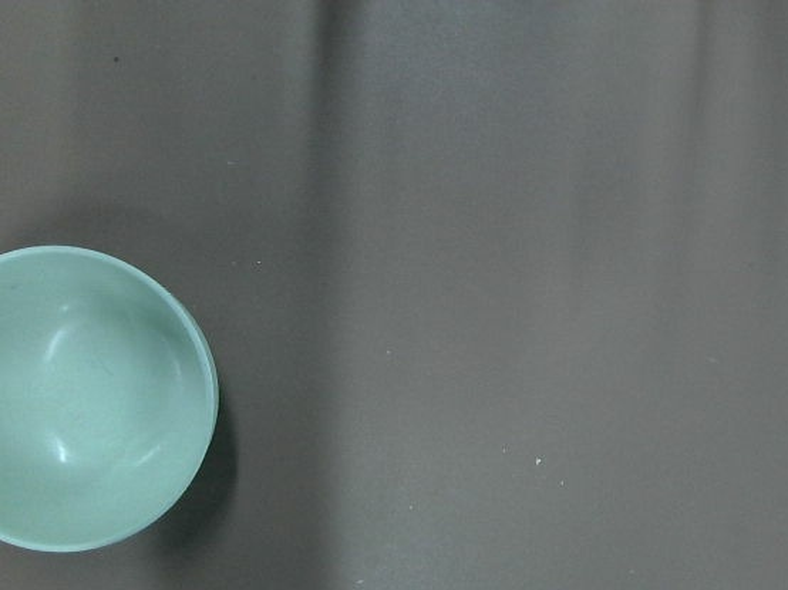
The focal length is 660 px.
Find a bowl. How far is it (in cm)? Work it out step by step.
Location: (108, 380)
Edges: (108, 256), (108, 543)
Apparent size = 543 - 256 = 287 px
Real size ~ 13.1 cm
Depth = focal length * real size / apparent size = 660 * 13.1 / 287 = 30.1 cm
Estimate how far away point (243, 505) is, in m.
0.348
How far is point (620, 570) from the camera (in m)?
0.363
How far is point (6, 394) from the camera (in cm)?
32.6
